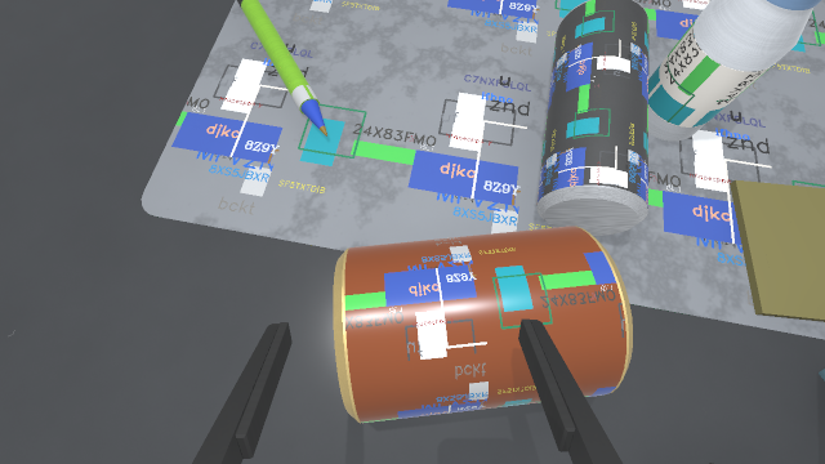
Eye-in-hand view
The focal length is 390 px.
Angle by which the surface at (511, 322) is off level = 12°
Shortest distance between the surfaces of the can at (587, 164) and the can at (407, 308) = 15 millimetres
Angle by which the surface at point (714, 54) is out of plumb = 0°
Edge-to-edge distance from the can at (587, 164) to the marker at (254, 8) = 130 millimetres
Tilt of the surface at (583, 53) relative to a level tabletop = 39°
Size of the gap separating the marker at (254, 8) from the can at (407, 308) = 92 millimetres
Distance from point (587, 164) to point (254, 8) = 245 millimetres
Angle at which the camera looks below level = 69°
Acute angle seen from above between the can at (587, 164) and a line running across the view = 78°
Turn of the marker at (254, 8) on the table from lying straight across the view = 60°
